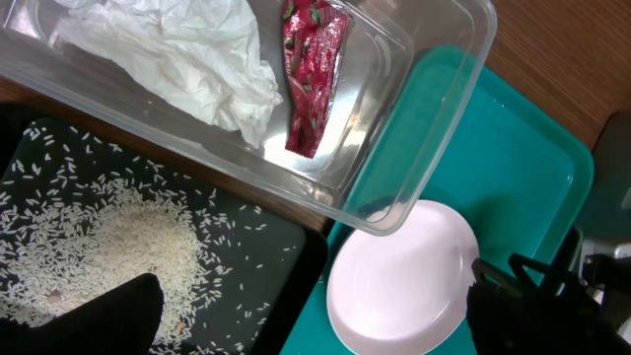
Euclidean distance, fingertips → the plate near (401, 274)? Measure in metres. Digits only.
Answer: 0.295
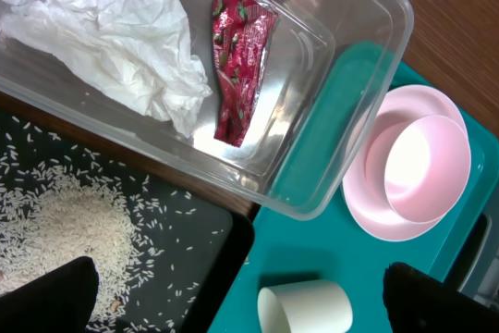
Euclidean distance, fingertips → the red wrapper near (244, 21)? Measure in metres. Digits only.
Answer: 0.225
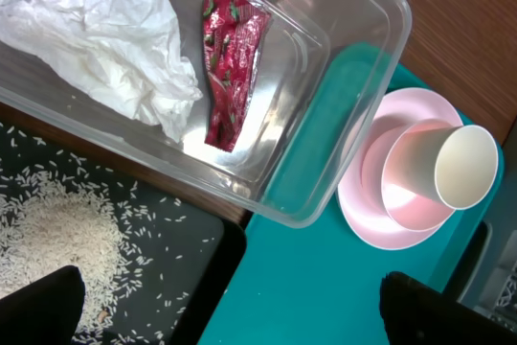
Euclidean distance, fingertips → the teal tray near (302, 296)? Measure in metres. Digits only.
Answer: 0.303
